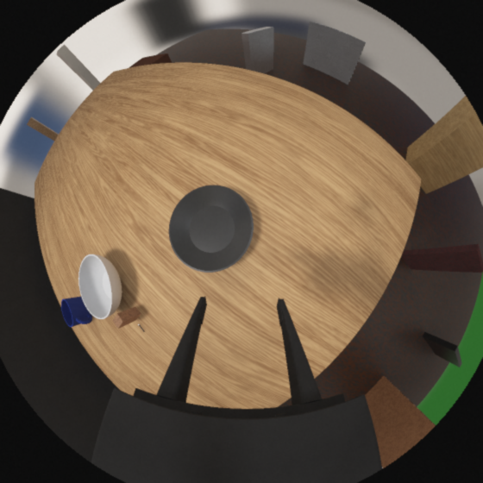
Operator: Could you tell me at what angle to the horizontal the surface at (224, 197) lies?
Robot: about 35 degrees
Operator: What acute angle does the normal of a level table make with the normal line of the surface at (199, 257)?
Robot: about 32 degrees
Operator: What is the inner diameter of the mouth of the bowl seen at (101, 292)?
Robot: about 0.140 m
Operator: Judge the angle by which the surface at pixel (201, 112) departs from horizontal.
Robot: about 0 degrees
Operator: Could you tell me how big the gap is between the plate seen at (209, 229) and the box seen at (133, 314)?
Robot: about 0.172 m
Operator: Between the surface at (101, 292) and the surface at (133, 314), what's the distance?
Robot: about 0.135 m
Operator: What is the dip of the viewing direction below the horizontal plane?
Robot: about 82 degrees
